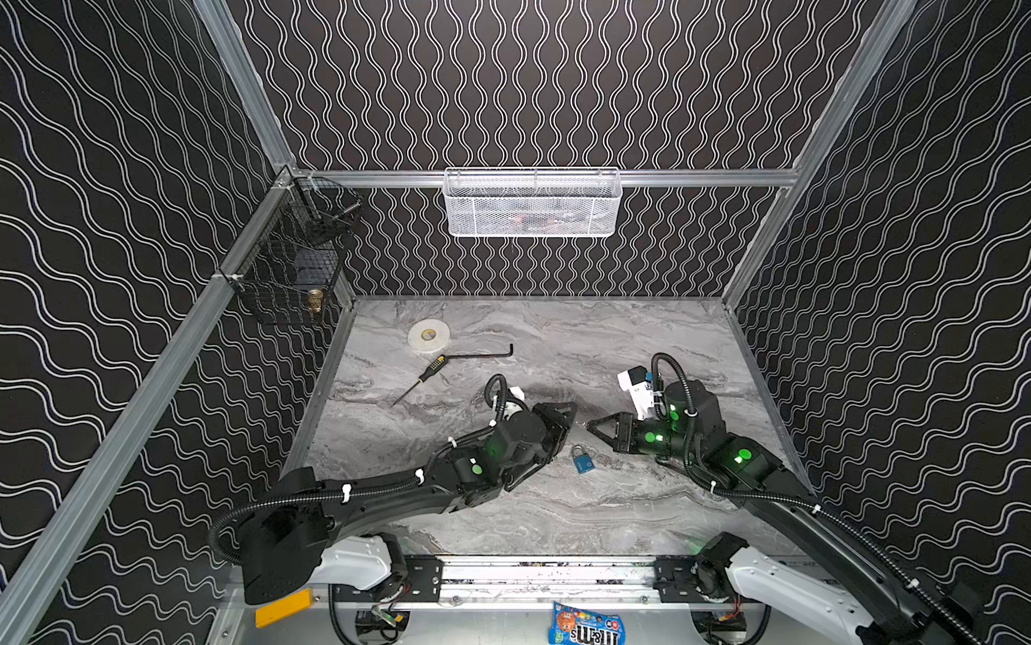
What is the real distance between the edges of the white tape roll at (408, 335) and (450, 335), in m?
0.118
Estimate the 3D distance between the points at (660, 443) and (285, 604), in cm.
71.6
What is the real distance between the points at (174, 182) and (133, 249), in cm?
14.7
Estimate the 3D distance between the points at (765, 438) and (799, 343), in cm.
23.8
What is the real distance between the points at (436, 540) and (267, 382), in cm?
49.5
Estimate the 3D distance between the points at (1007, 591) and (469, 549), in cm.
79.6
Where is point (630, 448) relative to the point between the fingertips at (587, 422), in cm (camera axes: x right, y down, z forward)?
5.3, 2.3, -9.1
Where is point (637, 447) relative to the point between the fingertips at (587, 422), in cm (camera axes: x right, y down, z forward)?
6.6, 2.4, -8.2
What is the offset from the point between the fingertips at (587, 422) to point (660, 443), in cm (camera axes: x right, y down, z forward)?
9.4, 1.1, -11.0
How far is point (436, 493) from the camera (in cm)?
52.3
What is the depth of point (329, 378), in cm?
107.3
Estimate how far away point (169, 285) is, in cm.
62.2
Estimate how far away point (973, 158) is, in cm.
57.4
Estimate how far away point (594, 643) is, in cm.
68.2
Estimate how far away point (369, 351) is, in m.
1.098
